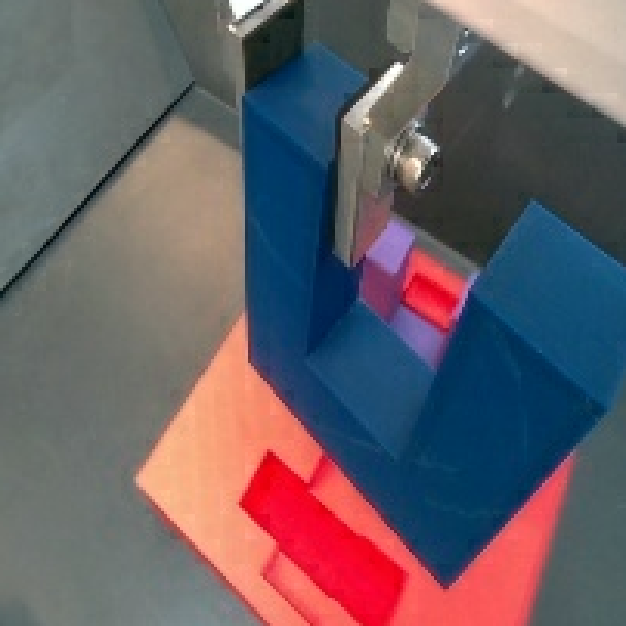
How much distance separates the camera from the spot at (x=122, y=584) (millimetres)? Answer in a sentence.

The camera is separated from the spot at (x=122, y=584) by 337 millimeters.

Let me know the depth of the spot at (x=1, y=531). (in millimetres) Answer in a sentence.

The distance between the lens and the spot at (x=1, y=531) is 348 millimeters.

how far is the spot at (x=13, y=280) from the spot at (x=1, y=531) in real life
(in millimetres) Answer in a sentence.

The vector from the spot at (x=1, y=531) to the spot at (x=13, y=280) has a length of 175 millimeters.

